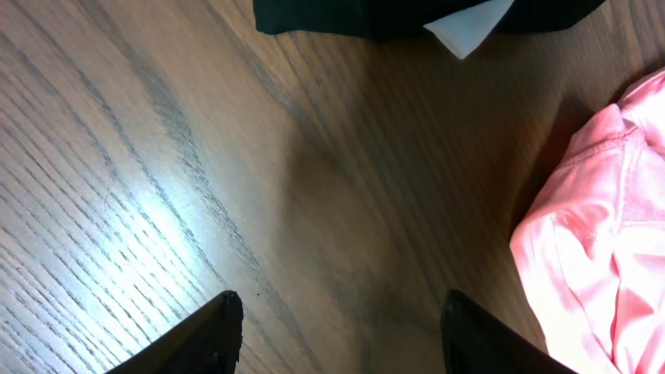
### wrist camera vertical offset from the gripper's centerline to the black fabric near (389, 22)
up 0.07 m

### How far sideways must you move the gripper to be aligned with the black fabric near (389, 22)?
right 0.02 m

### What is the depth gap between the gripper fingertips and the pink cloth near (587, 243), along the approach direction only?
0.09 m

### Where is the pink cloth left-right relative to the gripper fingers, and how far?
right 0.14 m

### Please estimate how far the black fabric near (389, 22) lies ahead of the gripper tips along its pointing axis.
0.06 m

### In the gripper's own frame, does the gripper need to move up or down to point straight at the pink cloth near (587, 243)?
down

